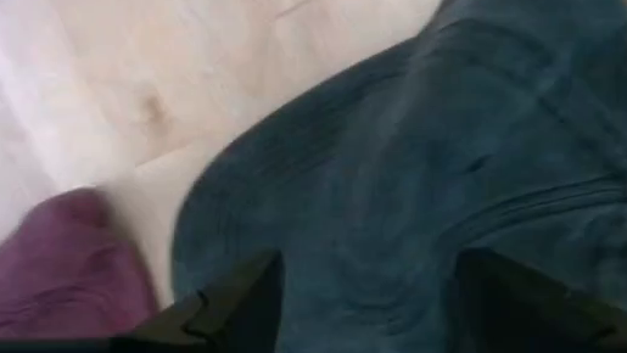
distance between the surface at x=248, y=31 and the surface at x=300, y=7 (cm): 2.5
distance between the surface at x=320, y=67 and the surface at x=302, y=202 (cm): 6.1
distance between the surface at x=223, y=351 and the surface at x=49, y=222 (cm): 16.5
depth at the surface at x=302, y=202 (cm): 16.7
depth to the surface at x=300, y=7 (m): 0.175
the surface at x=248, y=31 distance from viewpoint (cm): 18.1
